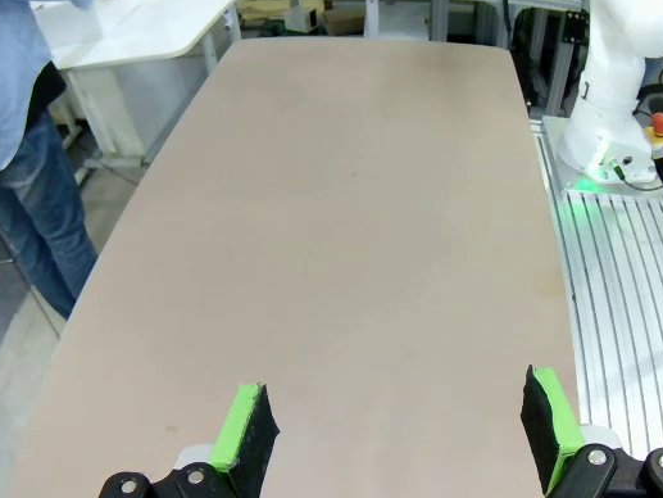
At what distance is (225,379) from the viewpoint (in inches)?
18.41

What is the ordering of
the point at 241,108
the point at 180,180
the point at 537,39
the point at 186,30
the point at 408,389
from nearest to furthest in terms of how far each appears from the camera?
the point at 408,389
the point at 180,180
the point at 241,108
the point at 186,30
the point at 537,39

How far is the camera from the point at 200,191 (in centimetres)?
65.5

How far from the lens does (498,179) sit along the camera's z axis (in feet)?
2.060

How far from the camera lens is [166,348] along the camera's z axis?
495 millimetres

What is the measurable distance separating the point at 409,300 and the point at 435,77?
1.628 ft

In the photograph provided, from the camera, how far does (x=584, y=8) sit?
5.169 feet

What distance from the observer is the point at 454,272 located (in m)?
0.532

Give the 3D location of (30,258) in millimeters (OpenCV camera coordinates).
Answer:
(-892, 28, 1176)

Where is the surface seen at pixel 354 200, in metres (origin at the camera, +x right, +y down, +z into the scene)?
(0.031, -0.064, 0.618)

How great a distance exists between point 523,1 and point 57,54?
1744 millimetres

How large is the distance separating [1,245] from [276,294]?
208.5 cm

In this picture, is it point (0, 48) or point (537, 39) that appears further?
point (537, 39)

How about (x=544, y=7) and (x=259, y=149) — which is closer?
(x=259, y=149)

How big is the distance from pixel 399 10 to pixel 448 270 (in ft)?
6.316

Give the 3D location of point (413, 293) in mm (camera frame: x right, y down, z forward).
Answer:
(93, 50, 520)

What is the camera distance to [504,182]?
0.622 metres

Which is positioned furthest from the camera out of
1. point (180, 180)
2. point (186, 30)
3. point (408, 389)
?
point (186, 30)

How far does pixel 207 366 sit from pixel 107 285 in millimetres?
195

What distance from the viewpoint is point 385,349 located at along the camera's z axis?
476 mm

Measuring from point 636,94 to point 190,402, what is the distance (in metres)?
0.867

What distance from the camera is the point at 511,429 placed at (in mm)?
407

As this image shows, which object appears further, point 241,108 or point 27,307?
point 27,307
